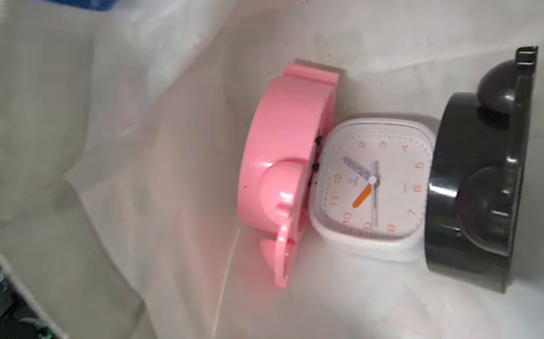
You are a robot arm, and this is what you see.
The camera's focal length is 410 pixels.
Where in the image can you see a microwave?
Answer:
I can't tell, because I don't see any microwave.
I want to know how far the spot at (30, 338) is from the camera.
Answer:
38 centimetres
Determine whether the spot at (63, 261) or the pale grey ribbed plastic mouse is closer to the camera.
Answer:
I can't spot any pale grey ribbed plastic mouse.
Point to a black clock.
Answer:
(478, 185)
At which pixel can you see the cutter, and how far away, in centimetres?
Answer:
I don't see any cutter in this image.
Along the viewing direction, how far away is the pink clock?
Answer:
24 centimetres
